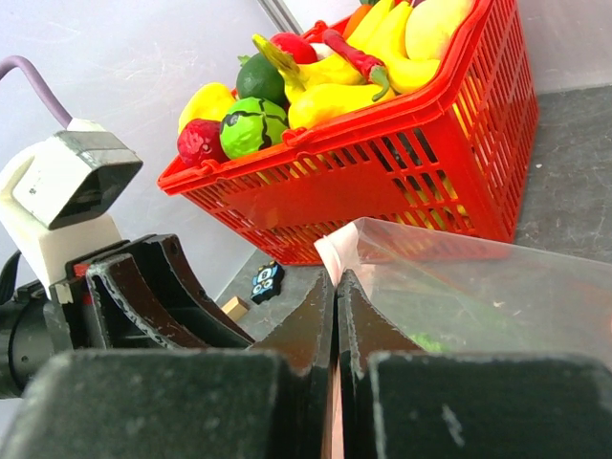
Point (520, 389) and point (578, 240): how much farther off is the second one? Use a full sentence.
The front-to-back separation from point (520, 389) back to point (578, 240) is 14.4 inches.

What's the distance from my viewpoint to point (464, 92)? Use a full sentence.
The depth of point (464, 92) is 13.0 inches.

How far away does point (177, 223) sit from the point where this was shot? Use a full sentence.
Point (177, 223) has a depth from the camera of 31.4 inches.

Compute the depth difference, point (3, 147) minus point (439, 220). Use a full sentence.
Measured from the camera, point (3, 147) sits behind point (439, 220) by 9.0 inches.

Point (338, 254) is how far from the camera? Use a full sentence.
Point (338, 254) lies at roughly 5.4 inches from the camera.

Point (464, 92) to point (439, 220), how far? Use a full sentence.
Point (464, 92) and point (439, 220) sit about 5.3 inches from each other.

